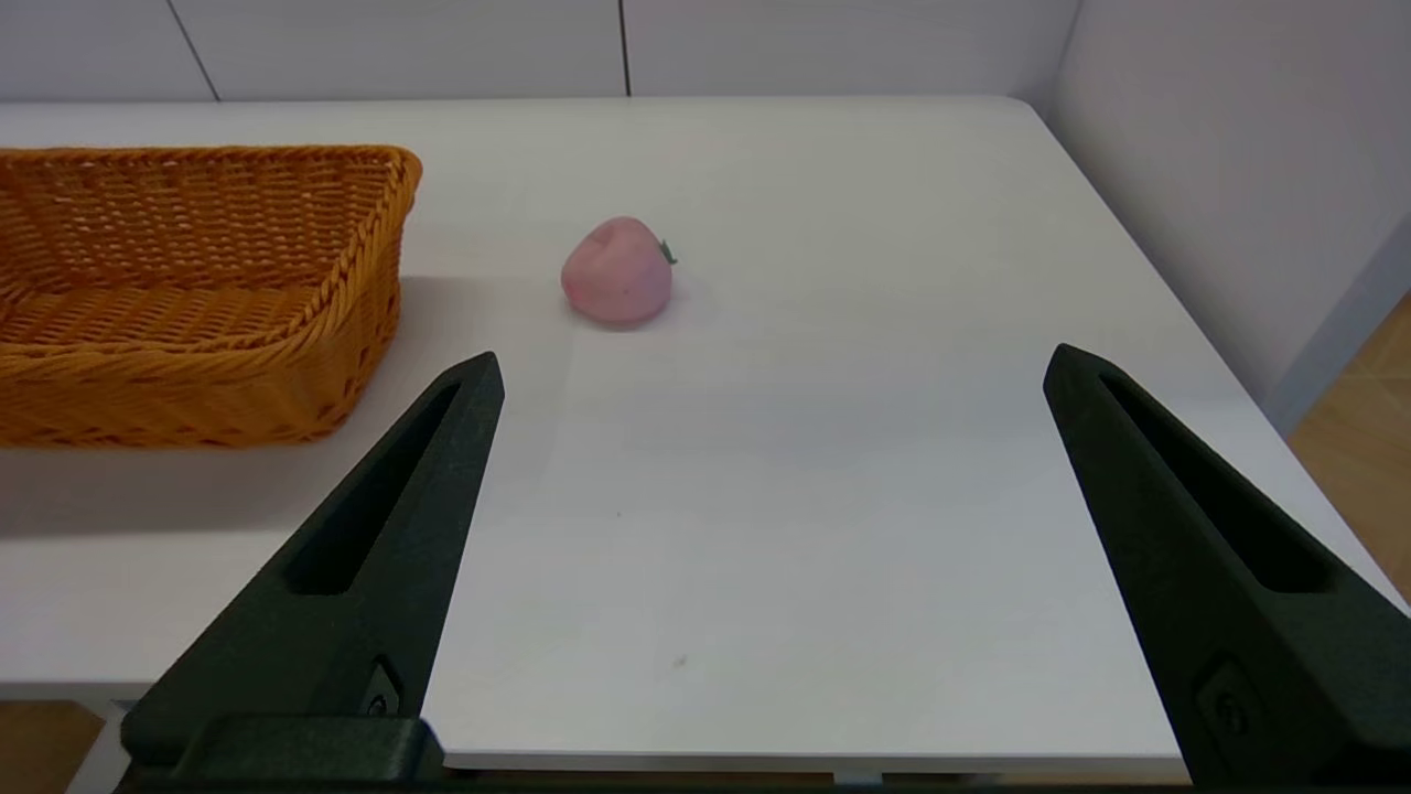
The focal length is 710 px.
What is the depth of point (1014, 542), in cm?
30.1
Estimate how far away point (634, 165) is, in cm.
57.5
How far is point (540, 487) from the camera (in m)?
0.325
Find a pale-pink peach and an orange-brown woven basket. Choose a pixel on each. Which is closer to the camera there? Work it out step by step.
Pale-pink peach: at (616, 270), depth ≈ 40.6 cm
Orange-brown woven basket: at (189, 292), depth ≈ 44.7 cm
Comparison: 40.6 < 44.7
Closer: pale-pink peach
